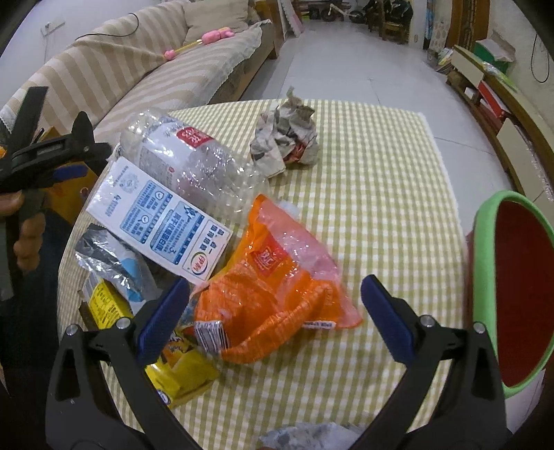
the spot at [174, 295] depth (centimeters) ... 8.9
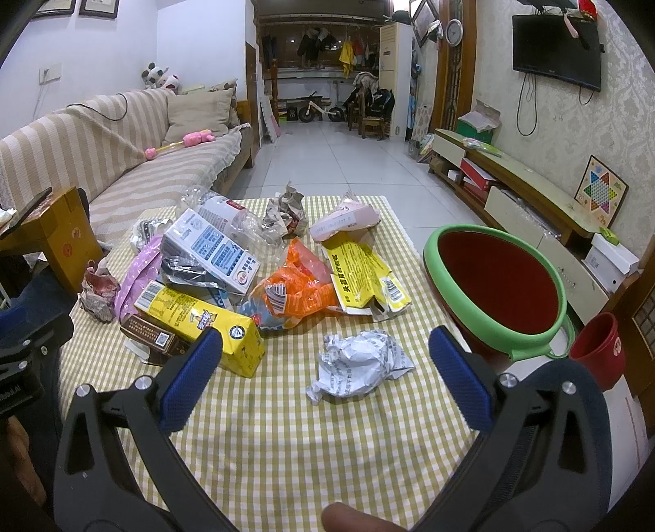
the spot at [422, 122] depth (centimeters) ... 256.0
